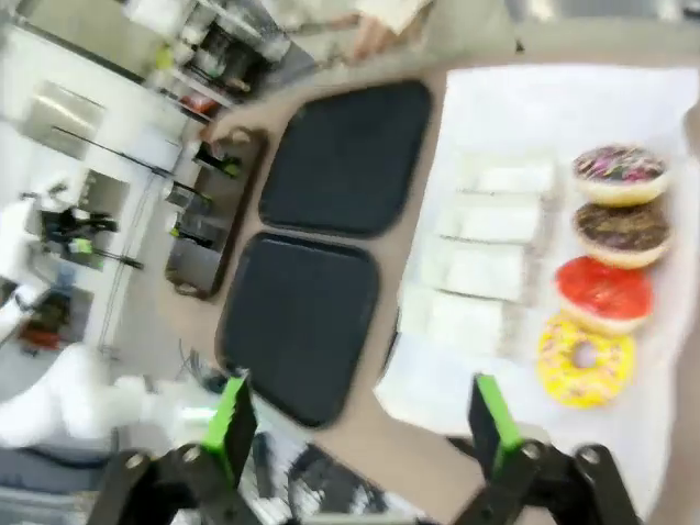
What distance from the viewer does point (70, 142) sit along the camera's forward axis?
2763mm

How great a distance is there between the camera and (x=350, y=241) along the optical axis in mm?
575

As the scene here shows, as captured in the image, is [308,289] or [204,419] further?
[204,419]

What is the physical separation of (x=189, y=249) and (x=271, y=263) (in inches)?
14.11

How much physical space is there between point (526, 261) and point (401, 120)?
12.60 inches

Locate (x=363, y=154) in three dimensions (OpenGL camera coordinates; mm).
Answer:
(20, 168, -604)

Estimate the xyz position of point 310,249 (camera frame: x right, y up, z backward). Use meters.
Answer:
(-0.062, 0.020, -0.623)

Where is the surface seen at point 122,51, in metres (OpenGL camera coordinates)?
(-2.035, 1.908, -2.801)

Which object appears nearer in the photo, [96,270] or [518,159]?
[518,159]

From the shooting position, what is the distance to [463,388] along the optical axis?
391 mm

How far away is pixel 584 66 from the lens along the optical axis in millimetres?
361

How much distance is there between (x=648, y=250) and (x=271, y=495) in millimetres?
801

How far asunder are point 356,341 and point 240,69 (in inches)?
105.12

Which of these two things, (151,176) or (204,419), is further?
(151,176)

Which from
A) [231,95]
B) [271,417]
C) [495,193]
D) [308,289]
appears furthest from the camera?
[231,95]

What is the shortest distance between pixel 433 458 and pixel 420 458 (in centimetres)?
1.7

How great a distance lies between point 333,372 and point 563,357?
1.010ft

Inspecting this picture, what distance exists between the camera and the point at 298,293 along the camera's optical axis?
2.013 ft

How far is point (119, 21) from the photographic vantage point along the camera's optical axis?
8.698ft

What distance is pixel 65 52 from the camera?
7.928ft

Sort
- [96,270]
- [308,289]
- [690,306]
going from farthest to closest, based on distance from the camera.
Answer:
[96,270] → [308,289] → [690,306]

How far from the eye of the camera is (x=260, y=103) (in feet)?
2.997

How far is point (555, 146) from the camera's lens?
37.5 centimetres
